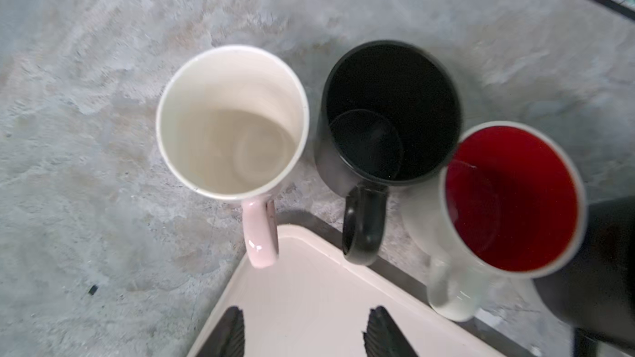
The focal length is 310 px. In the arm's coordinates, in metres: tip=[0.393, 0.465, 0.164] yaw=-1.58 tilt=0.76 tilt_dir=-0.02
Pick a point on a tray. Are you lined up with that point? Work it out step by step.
Tray: at (309, 306)
Going straight down, the gripper lands at: (298, 277)
Offset right in the image ≈ 0.008 m
Offset up in the image ≈ -0.019 m
Image right, in the arm's axes = (cos(yaw), sin(yaw)) = (cos(-1.58), sin(-1.58)) = (-0.009, -1.000)
Image up, in the arm's axes = (-sin(yaw), cos(yaw)) = (1.000, -0.009)
Move = offset right × image right + offset up × image up = 0.008 × (-0.009, -1.000) + (-0.019) × (1.000, -0.009) = (-0.019, -0.008) m
Goal = tip + move = (0.393, 0.465) + (-0.019, -0.008) = (0.374, 0.457) m
Distance to move = √((-0.019)² + (-0.008)²) = 0.021 m
Lined up (within 0.02 m)? 0.021 ≥ 0.02, so no
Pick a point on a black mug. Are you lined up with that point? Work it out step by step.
Black mug: at (388, 116)
Going straight down, the gripper lands at: (298, 277)
Offset right in the image ≈ 0.077 m
Offset up in the image ≈ 0.119 m
Image right, in the arm's axes = (cos(yaw), sin(yaw)) = (cos(-1.58), sin(-1.58)) = (-0.009, -1.000)
Image up, in the arm's axes = (-sin(yaw), cos(yaw)) = (1.000, -0.009)
Move = offset right × image right + offset up × image up = 0.077 × (-0.009, -1.000) + 0.119 × (1.000, -0.009) = (0.118, -0.078) m
Goal = tip + move = (0.393, 0.465) + (0.118, -0.078) = (0.511, 0.387) m
Distance to move = √(0.118² + (-0.078)²) = 0.141 m
Lined up (within 0.02 m)? 0.141 ≥ 0.02, so no
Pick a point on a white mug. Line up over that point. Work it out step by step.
White mug: at (512, 196)
Going straight down, the gripper lands at: (298, 277)
Offset right in the image ≈ 0.162 m
Offset up in the image ≈ 0.054 m
Image right, in the arm's axes = (cos(yaw), sin(yaw)) = (cos(-1.58), sin(-1.58)) = (-0.009, -1.000)
Image up, in the arm's axes = (-sin(yaw), cos(yaw)) = (1.000, -0.009)
Move = offset right × image right + offset up × image up = 0.162 × (-0.009, -1.000) + 0.054 × (1.000, -0.009) = (0.053, -0.162) m
Goal = tip + move = (0.393, 0.465) + (0.053, -0.162) = (0.446, 0.303) m
Distance to move = √(0.053² + (-0.162)²) = 0.170 m
Lined up to begin with (within 0.02 m)? 0.170 ≥ 0.02, so no
